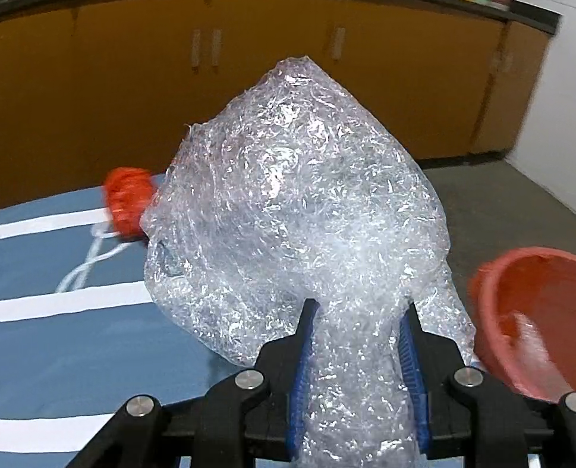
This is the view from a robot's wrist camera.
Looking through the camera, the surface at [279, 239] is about 12.4cm away.
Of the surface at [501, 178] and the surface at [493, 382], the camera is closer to the surface at [493, 382].
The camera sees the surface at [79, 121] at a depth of 90.2cm.
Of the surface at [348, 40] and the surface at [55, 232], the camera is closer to the surface at [55, 232].
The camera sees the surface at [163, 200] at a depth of 14.8cm.
